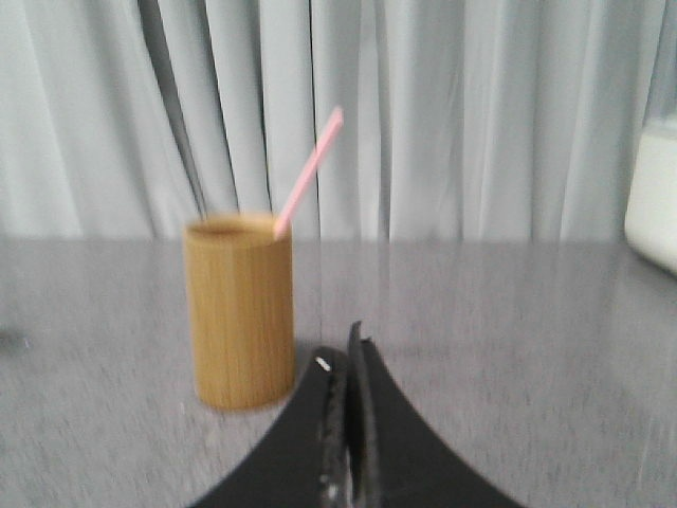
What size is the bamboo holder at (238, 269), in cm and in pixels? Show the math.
Real size: about 15.1 cm
Edge pixels: (236, 215), (246, 408)
Size in the image = sqrt((246 - 236)^2 + (408 - 215)^2) = 193 px
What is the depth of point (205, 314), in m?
0.375
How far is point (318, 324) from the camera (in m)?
0.533
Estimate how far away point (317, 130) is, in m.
0.766
